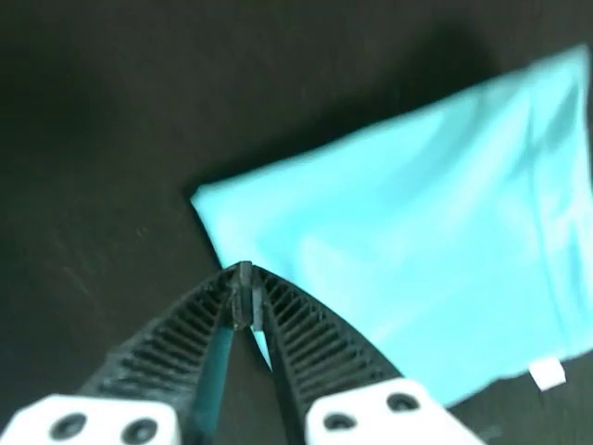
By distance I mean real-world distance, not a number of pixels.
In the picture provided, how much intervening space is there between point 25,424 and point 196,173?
0.559ft

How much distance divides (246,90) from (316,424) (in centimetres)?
18.8

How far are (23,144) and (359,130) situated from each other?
0.615 feet

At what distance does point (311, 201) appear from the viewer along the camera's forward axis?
230 mm

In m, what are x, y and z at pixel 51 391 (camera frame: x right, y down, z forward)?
(-0.140, 0.095, 0.239)

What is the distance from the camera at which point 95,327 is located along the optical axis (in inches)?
9.20

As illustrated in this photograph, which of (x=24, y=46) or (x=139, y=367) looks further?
(x=24, y=46)

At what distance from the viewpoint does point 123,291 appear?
231 mm

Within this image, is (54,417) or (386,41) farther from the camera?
(386,41)

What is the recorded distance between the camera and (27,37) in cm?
23.5

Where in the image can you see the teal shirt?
(408,250)

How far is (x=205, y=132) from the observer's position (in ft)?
0.744

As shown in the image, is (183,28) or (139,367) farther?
(183,28)

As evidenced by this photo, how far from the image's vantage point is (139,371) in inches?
3.37

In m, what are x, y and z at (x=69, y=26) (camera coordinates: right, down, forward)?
(-0.126, -0.111, 0.234)

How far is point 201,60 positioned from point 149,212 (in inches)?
3.43

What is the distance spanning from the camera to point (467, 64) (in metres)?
0.218

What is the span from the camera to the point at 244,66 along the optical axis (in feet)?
0.738
